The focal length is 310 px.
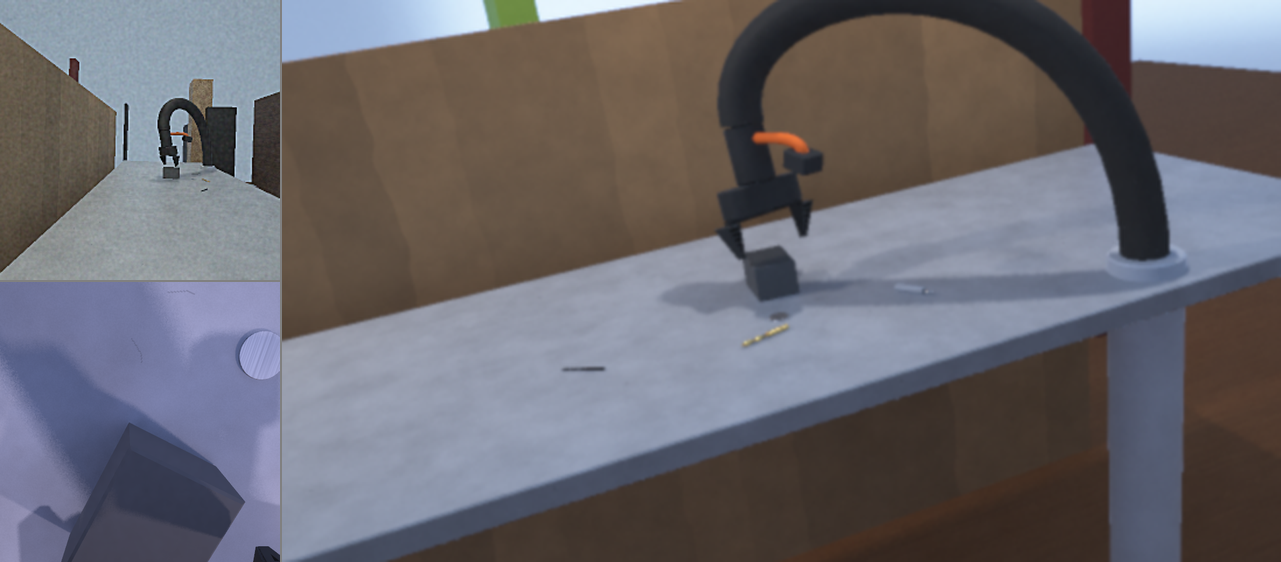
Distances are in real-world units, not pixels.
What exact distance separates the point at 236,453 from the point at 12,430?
0.407 ft

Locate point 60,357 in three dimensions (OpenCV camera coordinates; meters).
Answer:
(-0.041, -0.033, 0.162)

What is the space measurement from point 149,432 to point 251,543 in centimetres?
9.3

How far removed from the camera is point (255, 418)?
17.3 centimetres

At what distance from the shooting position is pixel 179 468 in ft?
0.427

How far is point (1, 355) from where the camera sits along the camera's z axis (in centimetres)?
16.0

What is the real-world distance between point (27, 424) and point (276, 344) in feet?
0.453

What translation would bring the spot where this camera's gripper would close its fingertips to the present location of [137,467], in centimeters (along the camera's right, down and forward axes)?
(0.7, -3.6, 0.1)

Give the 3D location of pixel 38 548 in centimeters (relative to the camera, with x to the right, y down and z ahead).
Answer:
(-5.9, 7.4, 18.3)

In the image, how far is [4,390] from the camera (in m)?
0.164

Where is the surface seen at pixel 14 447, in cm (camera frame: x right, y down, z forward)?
(-6.8, 1.4, 17.0)

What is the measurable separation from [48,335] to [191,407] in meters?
0.083

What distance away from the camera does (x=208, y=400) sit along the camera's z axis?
17.0 cm

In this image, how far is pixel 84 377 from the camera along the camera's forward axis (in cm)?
16.4

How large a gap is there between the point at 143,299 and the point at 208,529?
113 millimetres

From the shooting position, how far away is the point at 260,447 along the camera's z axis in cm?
17.7

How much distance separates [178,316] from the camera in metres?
0.160

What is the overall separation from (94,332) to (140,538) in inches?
4.00

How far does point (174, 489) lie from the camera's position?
5.07 inches
